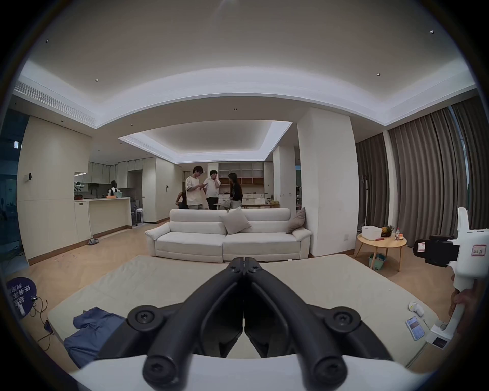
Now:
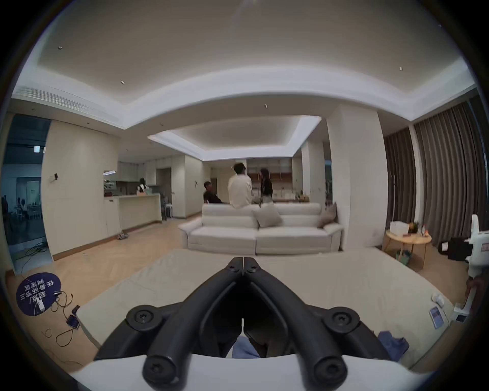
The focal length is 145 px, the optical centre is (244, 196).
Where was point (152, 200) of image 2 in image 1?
[123, 204]
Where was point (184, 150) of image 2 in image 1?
[155, 152]
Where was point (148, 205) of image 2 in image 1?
[118, 209]
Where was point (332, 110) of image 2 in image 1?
[302, 114]
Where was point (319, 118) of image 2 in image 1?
[290, 122]
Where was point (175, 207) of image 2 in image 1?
[146, 211]
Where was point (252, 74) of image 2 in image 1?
[223, 77]
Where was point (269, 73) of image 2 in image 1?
[241, 76]
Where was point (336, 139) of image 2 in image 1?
[306, 144]
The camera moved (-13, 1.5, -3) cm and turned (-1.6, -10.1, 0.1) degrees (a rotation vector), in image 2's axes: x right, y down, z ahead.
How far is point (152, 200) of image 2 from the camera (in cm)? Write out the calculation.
Same point in image 1: (123, 204)
Lens distortion: too large to triangulate
Depth ≈ 391.4 cm
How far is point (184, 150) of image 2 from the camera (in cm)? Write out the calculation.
Same point in image 1: (155, 152)
Lens distortion: too large to triangulate
Depth ≈ 452.4 cm
